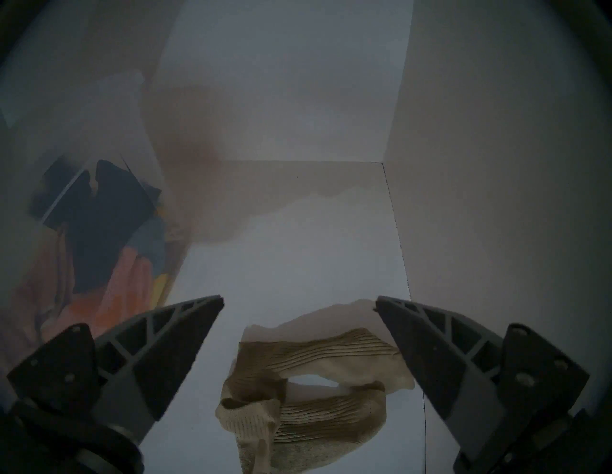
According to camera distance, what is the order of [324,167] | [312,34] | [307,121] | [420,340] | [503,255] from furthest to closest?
1. [324,167]
2. [307,121]
3. [312,34]
4. [503,255]
5. [420,340]

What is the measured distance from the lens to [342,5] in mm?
256

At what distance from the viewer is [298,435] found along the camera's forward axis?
0.186 meters

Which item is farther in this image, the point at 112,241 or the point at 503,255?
the point at 112,241

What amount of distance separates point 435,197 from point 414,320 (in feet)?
0.655

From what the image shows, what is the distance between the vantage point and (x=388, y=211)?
37.6 centimetres

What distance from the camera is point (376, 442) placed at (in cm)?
19.6

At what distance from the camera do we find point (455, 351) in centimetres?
6.1

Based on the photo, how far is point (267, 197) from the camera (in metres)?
0.398

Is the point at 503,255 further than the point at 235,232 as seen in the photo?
No

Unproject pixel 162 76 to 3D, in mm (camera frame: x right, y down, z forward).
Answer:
(-232, -261, 336)

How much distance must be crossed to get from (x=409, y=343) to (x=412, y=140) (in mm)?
294

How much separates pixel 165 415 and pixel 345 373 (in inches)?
7.76

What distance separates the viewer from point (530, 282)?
108 mm

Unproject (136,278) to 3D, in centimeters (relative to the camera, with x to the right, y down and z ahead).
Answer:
(-18.2, 4.9, 23.6)

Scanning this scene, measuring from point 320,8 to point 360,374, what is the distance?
0.444 meters

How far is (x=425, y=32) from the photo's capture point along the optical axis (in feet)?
0.752

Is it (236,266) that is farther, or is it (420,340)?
(236,266)

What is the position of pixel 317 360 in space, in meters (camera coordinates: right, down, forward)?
(0.015, 0.127, 0.224)

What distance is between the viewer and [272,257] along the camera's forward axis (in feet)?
1.071

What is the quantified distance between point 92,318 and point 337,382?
253 mm

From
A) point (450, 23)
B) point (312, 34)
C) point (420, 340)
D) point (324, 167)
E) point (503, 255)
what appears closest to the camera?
point (420, 340)

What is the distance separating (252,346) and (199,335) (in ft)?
0.578
